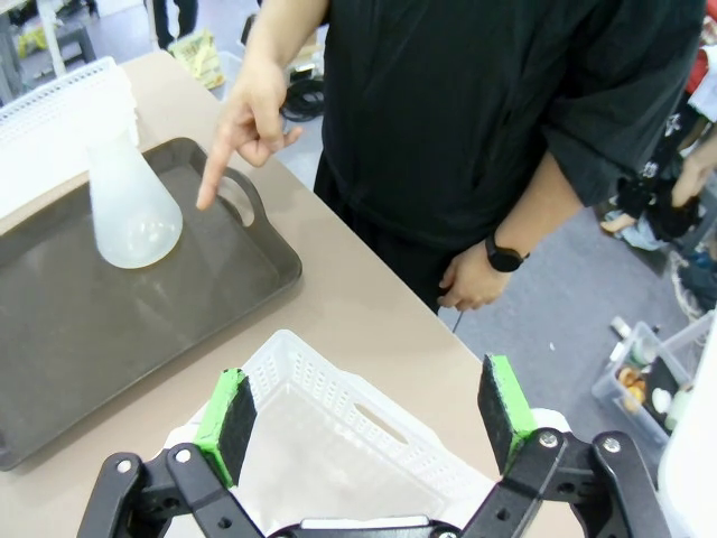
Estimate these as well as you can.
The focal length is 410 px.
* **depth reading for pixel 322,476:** 0.32 meters
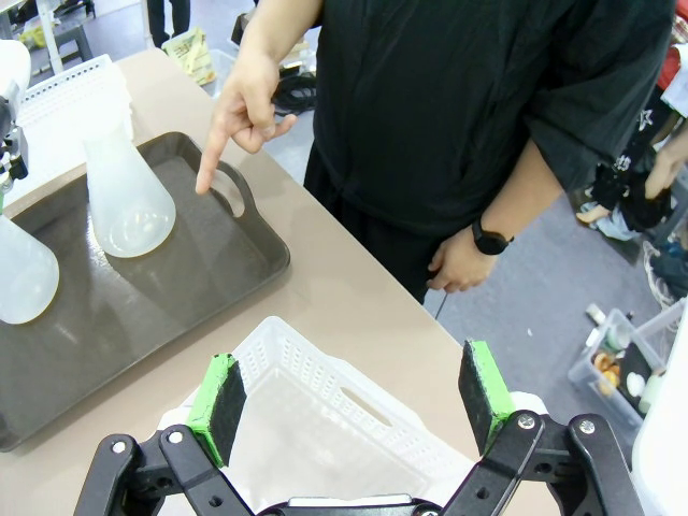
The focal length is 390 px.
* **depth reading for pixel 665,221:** 1.82 meters
